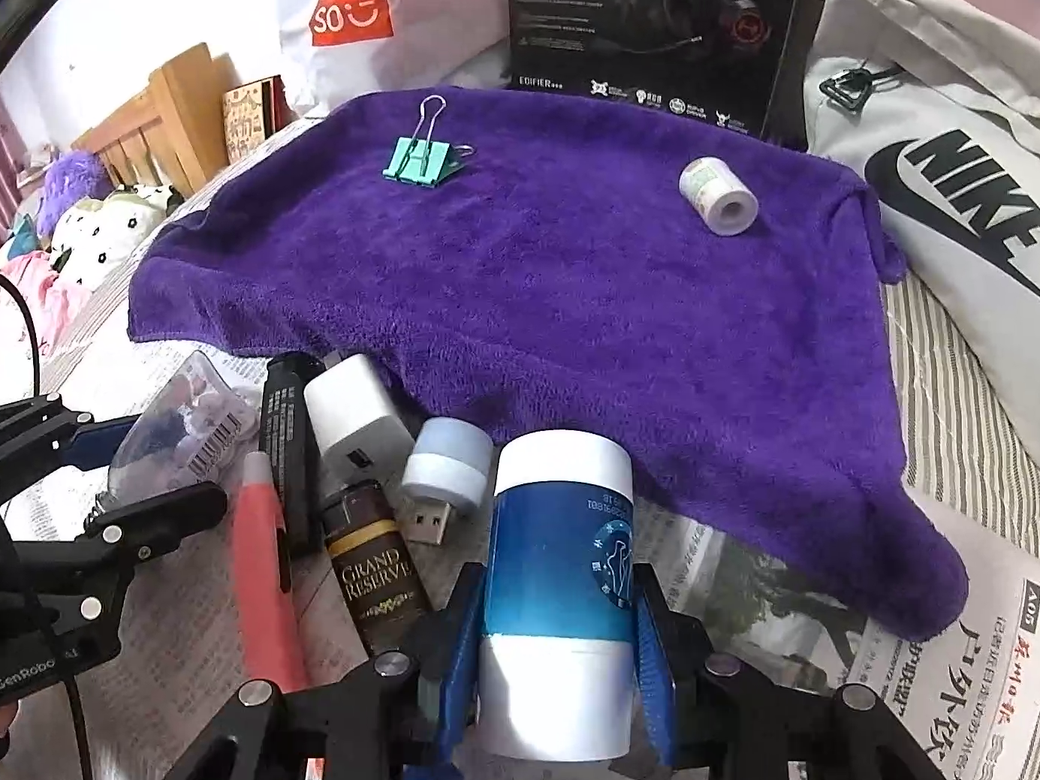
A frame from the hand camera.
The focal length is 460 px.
**Hauling the clip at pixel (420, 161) over to the roll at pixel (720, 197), which side of the clip is the leading side, left or right?
Options: right | left**
right

**If someone meant to list the roll and the white-capped blue bottle at pixel (557, 635) from left to right but mistakenly went right to left, which would they name first, the roll or the white-capped blue bottle at pixel (557, 635)?
Options: the white-capped blue bottle | the roll**
the roll

**Suppose a person claims the roll is farther from the lens than the white-capped blue bottle at pixel (557, 635). Is that person right or wrong?
Options: wrong | right**
right

